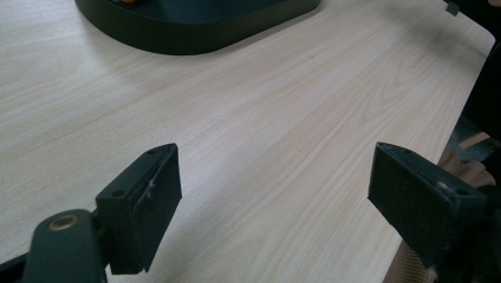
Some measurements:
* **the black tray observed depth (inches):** 7.2
